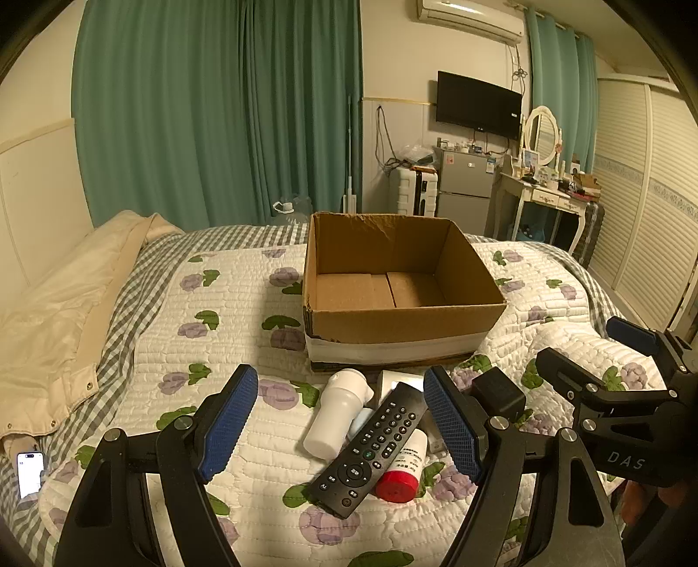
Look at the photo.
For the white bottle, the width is 3.6 centimeters.
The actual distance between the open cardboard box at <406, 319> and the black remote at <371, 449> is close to 12.6 centimeters.
